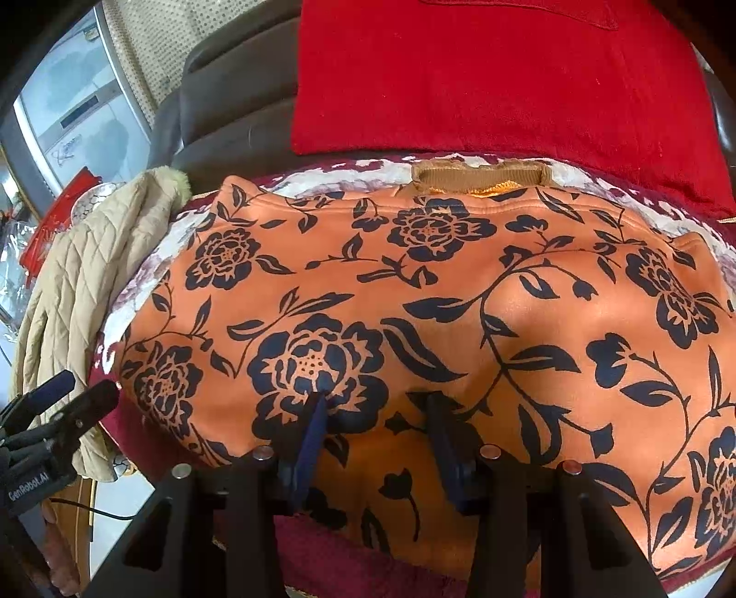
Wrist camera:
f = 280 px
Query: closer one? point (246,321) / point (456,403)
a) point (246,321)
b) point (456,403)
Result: b)
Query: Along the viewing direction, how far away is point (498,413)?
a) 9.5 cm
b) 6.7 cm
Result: a)
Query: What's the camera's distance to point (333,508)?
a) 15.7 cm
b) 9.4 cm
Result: b)
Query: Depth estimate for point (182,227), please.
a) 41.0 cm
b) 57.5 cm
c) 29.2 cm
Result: a)
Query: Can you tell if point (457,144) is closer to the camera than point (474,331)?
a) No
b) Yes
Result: a)
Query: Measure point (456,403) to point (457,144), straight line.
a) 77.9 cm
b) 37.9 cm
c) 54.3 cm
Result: b)
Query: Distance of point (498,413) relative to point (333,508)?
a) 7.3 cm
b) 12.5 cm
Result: a)
